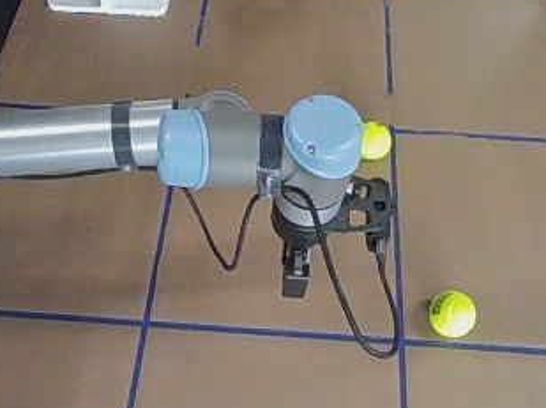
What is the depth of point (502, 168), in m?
1.193
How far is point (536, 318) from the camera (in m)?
1.027
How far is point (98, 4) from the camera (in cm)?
141.2
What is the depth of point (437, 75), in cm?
131.3
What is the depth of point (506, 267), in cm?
107.5
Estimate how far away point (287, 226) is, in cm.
73.0
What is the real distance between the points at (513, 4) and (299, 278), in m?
0.961
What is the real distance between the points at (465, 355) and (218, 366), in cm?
37.6
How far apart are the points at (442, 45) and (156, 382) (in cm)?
86.8
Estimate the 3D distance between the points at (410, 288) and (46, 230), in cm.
61.9
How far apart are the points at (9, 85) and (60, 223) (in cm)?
34.5
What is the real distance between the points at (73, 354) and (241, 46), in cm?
67.8
